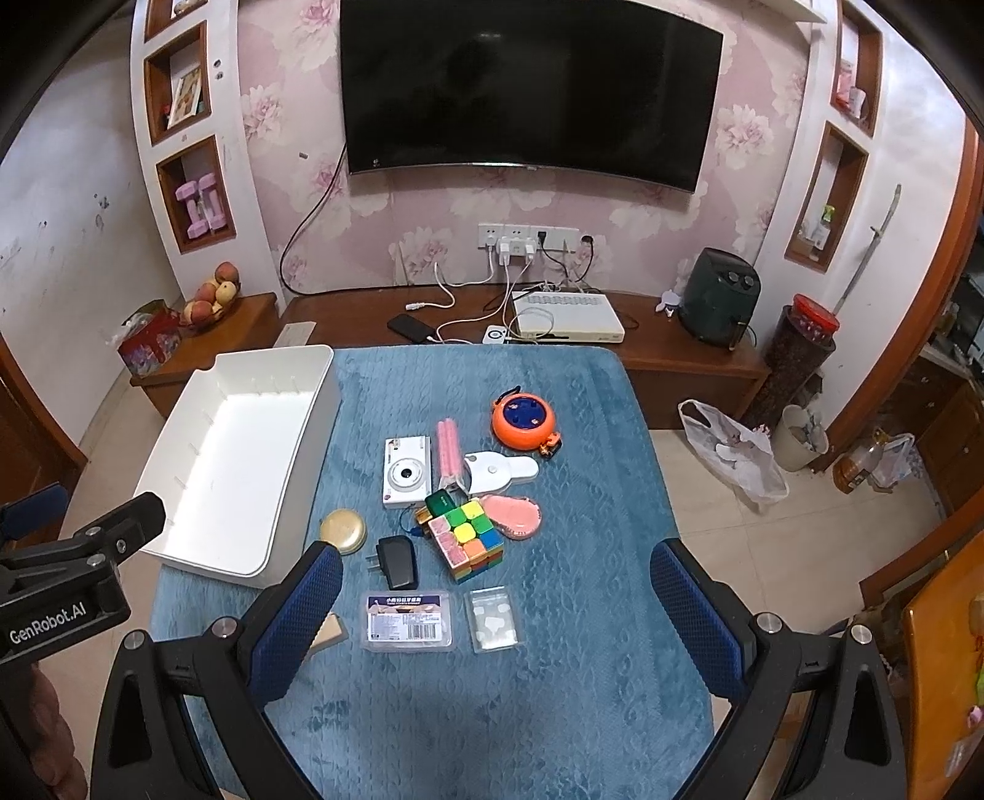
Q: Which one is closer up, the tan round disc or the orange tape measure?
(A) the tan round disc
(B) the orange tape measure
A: A
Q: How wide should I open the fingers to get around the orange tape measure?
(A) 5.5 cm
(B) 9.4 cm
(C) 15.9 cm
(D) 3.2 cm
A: B
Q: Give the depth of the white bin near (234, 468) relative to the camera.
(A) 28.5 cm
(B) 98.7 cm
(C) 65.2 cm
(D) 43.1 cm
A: D
